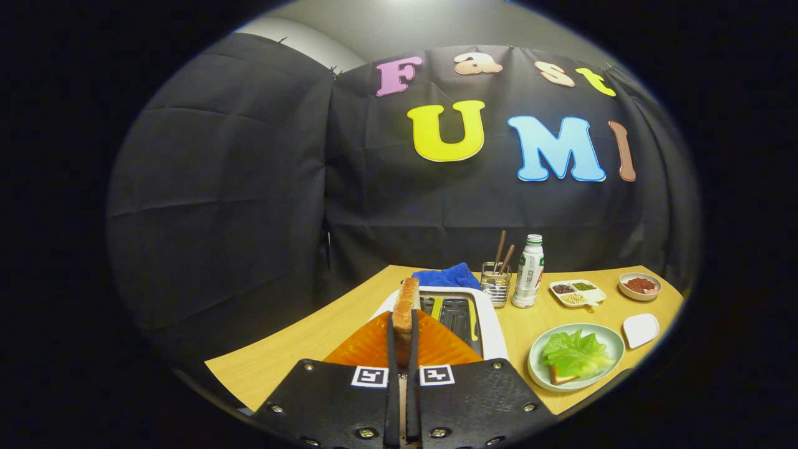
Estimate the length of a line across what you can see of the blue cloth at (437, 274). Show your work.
Physical size: about 16.5 cm
Opposite edges: (413, 273), (474, 276)
Size in the image = sqrt((474 - 413)^2 + (276 - 273)^2) = 61 px
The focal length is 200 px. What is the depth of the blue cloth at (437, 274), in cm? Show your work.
Distance from the camera = focal length * physical size / size in the image = 200 * 16.5 / 61 = 54.1 cm
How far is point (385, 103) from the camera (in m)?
0.764
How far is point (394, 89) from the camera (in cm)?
73.6
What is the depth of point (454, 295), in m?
0.231
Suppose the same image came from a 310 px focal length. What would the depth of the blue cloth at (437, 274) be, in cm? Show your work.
Distance from the camera = focal length * physical size / size in the image = 310 * 16.5 / 61 = 83.9 cm
